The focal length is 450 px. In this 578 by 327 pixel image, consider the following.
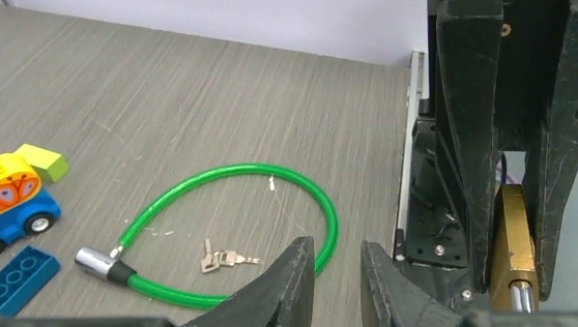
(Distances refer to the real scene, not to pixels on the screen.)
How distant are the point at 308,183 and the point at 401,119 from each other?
0.187 metres

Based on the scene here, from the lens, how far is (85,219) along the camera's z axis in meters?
0.505

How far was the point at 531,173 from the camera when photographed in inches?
6.81

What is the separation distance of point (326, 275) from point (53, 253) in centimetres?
27.8

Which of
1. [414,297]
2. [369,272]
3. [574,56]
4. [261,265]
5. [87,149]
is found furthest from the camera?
[87,149]

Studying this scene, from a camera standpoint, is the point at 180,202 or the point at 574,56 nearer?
the point at 574,56

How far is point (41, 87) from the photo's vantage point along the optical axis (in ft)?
2.192

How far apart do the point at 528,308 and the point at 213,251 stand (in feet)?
1.200

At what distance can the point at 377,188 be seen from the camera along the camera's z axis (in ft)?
1.741

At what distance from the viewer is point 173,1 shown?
768 mm

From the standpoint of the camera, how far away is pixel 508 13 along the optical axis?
155 millimetres

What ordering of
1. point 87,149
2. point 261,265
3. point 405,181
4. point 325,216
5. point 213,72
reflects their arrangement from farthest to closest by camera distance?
point 213,72
point 87,149
point 405,181
point 325,216
point 261,265

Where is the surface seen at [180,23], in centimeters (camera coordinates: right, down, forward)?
(-17.8, -23.4, 79.2)

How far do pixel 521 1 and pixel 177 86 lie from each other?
0.574m

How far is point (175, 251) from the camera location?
0.474 metres

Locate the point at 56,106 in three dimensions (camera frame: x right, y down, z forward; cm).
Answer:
(-30.6, -7.5, 64.0)

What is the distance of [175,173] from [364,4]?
382 mm

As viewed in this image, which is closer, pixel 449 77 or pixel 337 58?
pixel 449 77

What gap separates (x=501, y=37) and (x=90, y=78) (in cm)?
63.9

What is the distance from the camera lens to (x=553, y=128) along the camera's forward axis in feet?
0.523

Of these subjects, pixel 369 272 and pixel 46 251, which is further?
pixel 46 251

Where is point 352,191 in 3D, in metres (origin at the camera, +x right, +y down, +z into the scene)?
(0.077, 0.034, 0.528)

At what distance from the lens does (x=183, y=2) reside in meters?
0.764
